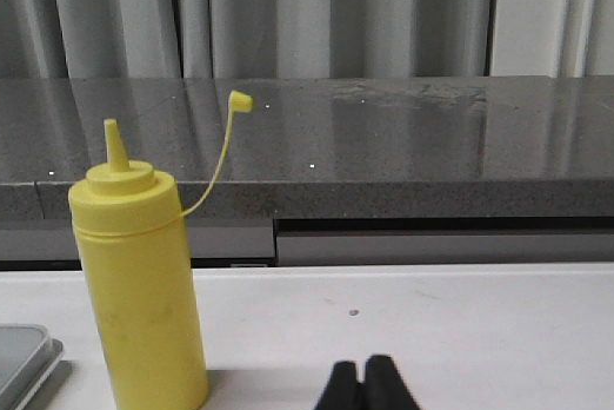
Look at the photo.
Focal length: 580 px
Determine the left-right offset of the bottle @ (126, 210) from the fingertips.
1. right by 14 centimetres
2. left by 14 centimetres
2.
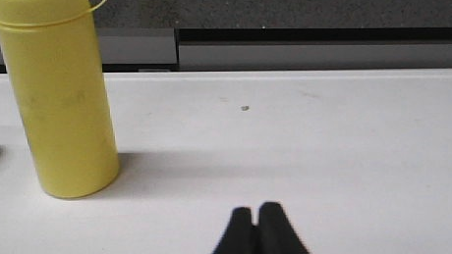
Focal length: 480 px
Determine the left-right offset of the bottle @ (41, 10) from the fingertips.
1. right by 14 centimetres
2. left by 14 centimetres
2.
